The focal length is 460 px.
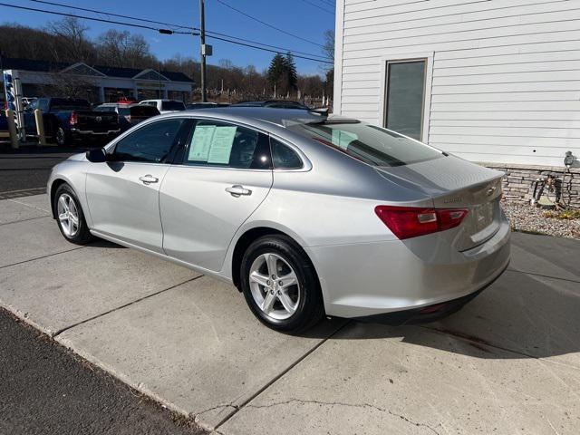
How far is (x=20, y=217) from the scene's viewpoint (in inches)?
250

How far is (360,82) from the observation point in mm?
9156

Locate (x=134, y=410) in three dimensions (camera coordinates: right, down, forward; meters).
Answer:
(-0.83, 1.04, 2.49)

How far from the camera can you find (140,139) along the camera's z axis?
428 centimetres

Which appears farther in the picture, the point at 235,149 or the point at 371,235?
the point at 235,149

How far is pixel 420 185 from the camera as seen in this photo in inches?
109

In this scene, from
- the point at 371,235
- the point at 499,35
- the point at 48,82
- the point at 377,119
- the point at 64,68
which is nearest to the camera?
the point at 371,235

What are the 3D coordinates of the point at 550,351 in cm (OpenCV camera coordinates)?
(171, 88, 306)

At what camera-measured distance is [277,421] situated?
7.86 ft

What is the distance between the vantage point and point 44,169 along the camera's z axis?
11.4 metres

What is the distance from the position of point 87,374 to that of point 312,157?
6.32ft

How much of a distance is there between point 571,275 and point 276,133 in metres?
3.23

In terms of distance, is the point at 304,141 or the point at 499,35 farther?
the point at 499,35

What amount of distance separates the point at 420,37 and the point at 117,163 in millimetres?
6161

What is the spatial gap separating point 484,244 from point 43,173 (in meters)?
10.4

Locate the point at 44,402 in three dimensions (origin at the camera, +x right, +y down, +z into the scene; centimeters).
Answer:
(-134, 102, 255)

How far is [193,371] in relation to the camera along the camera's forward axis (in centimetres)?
281

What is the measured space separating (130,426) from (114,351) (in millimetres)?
748

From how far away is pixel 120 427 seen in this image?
2.37m

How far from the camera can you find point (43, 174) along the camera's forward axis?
413 inches

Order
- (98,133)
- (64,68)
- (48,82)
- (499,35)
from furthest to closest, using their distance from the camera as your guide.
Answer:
(64,68)
(48,82)
(98,133)
(499,35)

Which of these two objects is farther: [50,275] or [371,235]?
[50,275]

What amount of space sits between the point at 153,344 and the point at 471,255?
6.96ft
